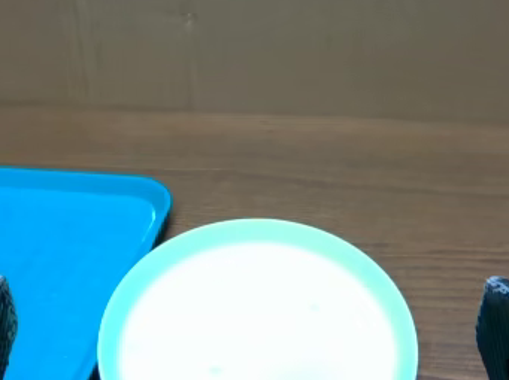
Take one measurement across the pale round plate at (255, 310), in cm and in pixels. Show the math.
True size ≈ 18.3 cm
Opposite edges: (108, 306), (406, 306)
Size in the image = 406 − 108 = 298 px
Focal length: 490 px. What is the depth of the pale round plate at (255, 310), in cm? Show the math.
Depth = focal length × true size / size in the image = 490 × 18.3 / 298 = 30.1 cm
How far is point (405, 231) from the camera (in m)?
0.41
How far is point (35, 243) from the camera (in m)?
0.40
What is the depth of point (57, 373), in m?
0.29
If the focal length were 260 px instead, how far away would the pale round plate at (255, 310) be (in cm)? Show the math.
Depth = focal length × true size / size in the image = 260 × 18.3 / 298 = 16.0 cm
